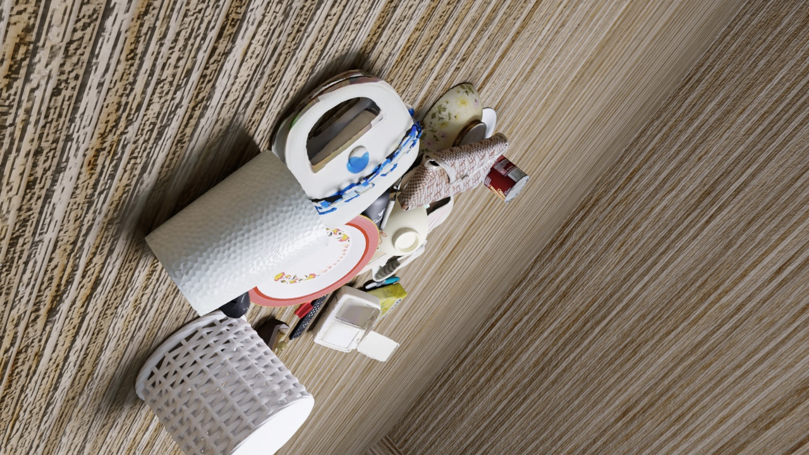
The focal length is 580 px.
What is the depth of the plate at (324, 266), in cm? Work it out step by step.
Endpoints: (258, 305), (371, 220)
Actual size: about 22.0 cm
Apparent size = sqrt((371 - 258)^2 + (305 - 220)^2) = 141 px
Depth = focal length * actual size / apparent size = 580 * 22.0 / 141 = 90.5 cm
